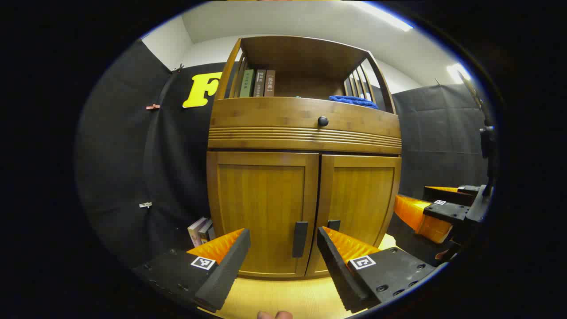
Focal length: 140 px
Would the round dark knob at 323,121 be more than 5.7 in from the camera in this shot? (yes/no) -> Yes.
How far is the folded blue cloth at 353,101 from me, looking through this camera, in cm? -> 41.0
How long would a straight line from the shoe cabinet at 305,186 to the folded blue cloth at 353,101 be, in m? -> 0.370
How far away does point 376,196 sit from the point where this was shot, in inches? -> 13.6
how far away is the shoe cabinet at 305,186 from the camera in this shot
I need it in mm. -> 342
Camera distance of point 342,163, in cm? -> 33.9
